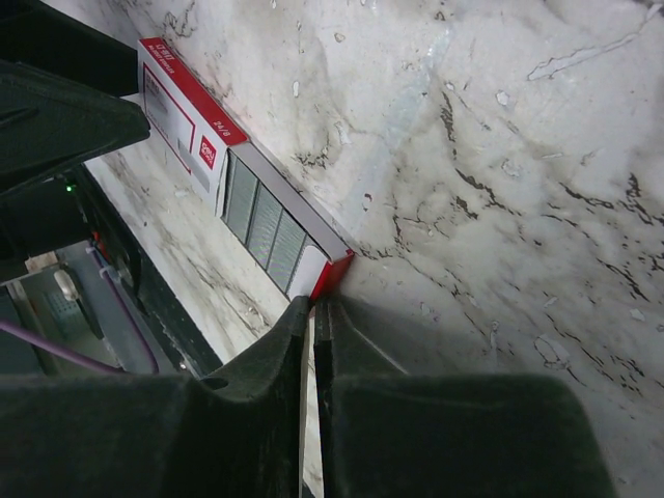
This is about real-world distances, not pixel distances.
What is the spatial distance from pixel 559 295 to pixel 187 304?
259 mm

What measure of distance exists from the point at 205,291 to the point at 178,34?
0.15 meters

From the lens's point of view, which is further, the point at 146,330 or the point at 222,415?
the point at 146,330

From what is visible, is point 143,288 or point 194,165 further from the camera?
point 143,288

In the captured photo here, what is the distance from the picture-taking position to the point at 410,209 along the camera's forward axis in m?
0.11

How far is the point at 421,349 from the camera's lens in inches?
4.97

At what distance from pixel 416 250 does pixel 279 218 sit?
5.1 cm

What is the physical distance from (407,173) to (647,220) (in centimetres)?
5.2

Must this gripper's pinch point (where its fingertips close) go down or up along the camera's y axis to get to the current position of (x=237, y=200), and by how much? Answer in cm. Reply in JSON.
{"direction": "up", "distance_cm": 3.7}

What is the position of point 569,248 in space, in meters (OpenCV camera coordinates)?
(0.047, 0.000, 0.082)

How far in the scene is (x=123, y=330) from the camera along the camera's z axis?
0.56m

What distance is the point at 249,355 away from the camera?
0.09m

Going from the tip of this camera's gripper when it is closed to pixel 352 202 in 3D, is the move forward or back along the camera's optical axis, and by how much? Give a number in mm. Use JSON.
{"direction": "back", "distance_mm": 26}

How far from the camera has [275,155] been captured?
0.470 ft

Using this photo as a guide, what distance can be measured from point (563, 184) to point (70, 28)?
0.626 ft

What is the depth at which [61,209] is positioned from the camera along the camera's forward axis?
36.3 centimetres

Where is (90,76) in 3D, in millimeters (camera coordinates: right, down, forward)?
(-107, -77, 178)

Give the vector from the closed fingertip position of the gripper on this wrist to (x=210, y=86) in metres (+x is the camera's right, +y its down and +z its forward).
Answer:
(-0.041, -0.082, 0.009)

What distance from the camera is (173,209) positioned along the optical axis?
24.0cm

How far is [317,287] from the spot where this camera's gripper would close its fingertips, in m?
0.01

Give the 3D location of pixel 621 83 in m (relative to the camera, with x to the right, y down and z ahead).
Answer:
(0.047, -0.027, 0.065)

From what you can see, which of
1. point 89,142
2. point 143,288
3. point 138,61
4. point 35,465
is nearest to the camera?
point 35,465

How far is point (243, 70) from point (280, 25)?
0.087 feet

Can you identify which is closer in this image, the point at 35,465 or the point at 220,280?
the point at 35,465

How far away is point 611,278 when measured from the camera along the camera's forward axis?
0.08 metres

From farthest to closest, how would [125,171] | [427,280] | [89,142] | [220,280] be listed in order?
1. [125,171]
2. [220,280]
3. [89,142]
4. [427,280]

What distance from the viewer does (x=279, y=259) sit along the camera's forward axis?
0.15 m
